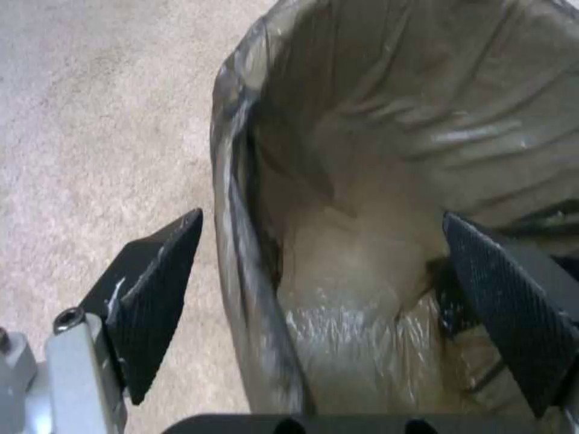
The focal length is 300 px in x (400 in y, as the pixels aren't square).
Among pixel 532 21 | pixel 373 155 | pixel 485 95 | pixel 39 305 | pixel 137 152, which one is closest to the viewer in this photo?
pixel 532 21

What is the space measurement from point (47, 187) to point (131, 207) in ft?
0.289

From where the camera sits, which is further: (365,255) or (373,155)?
(365,255)

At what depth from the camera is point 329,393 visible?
287 mm

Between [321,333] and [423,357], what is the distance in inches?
4.11

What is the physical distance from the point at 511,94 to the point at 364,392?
0.735 feet

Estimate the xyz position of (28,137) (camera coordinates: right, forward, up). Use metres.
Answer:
(-0.302, 0.339, 0.072)

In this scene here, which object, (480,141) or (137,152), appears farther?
(137,152)

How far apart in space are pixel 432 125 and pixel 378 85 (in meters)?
0.052

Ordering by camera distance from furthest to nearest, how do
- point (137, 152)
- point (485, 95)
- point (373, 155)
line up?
point (137, 152) → point (373, 155) → point (485, 95)

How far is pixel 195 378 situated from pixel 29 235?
0.207 m

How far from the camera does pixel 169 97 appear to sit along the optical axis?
406 millimetres

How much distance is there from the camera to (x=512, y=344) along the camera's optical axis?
8.8cm

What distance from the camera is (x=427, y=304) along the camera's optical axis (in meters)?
0.312

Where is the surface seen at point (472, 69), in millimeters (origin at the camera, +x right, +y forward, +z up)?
(117, 189, 73)

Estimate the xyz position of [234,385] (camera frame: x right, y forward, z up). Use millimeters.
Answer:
(-53, 288, -121)

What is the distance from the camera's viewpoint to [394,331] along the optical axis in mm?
311

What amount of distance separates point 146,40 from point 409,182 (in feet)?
1.315

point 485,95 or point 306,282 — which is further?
point 306,282

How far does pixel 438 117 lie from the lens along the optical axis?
0.705ft

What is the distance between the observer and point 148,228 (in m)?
0.334

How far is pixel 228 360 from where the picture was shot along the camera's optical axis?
11.65 inches

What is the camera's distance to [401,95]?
8.17 inches
